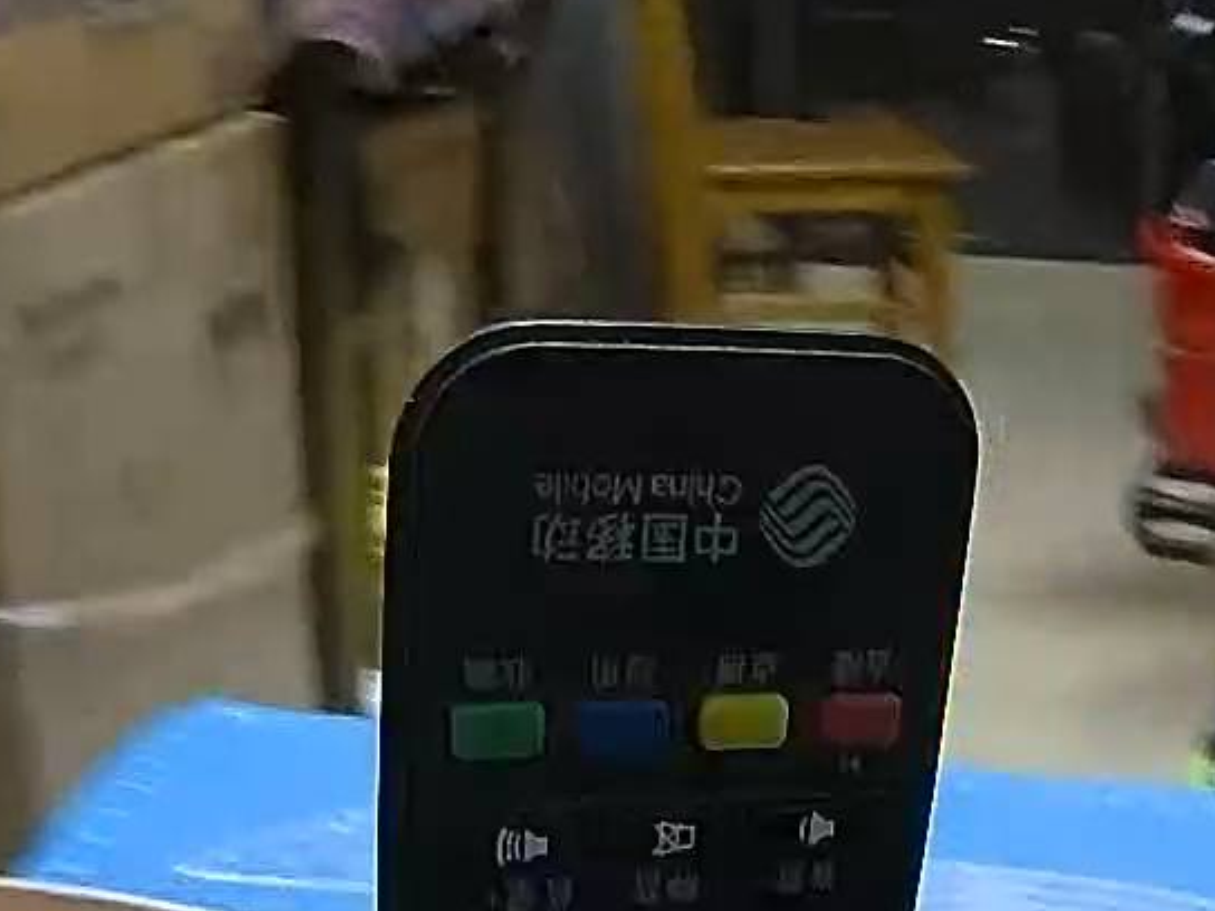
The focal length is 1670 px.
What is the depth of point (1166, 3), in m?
1.272
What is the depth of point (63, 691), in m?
1.072
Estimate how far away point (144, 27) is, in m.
1.057
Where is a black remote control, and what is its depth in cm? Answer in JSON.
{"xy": [671, 579], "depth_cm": 11.8}
